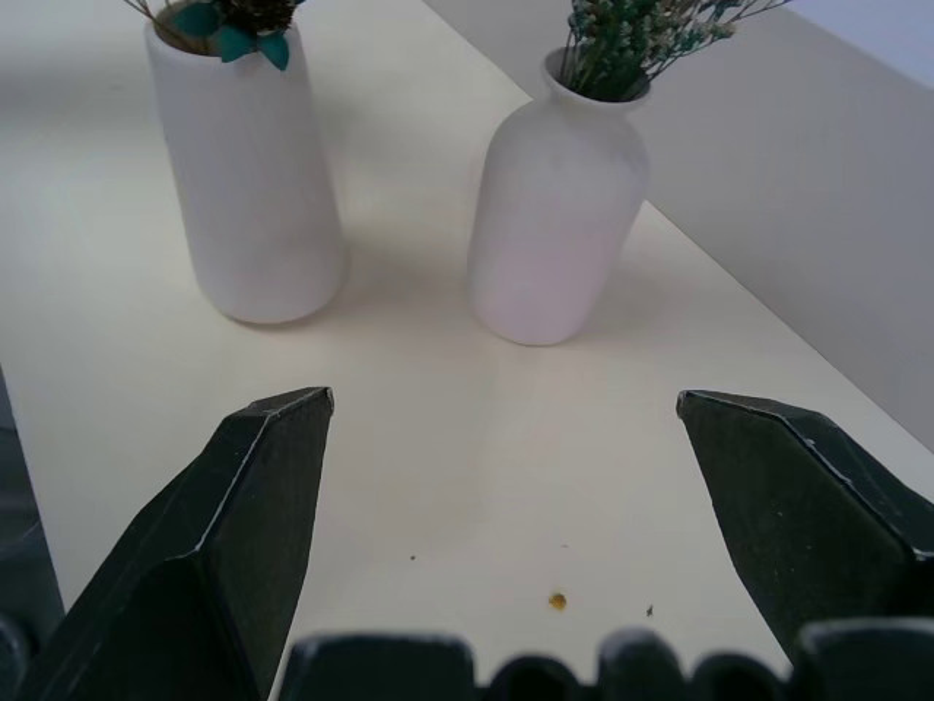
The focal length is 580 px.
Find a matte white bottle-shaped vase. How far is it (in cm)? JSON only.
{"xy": [565, 174], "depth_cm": 24.7}
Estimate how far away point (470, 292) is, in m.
0.331
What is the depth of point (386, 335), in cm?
32.6
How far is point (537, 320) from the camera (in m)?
0.308
